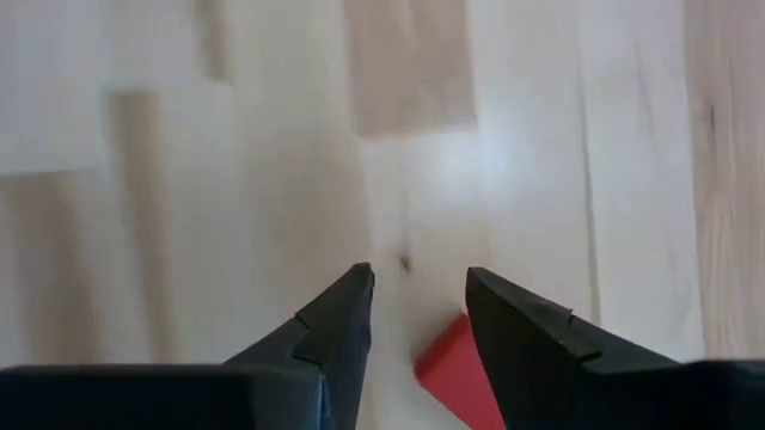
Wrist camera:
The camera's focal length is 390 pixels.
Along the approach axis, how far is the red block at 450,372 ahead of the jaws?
22 millimetres
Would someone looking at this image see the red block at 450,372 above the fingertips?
no
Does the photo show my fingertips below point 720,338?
no
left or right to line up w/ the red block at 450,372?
right
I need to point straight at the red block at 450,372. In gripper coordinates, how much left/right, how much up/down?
13 millimetres right, 52 millimetres down
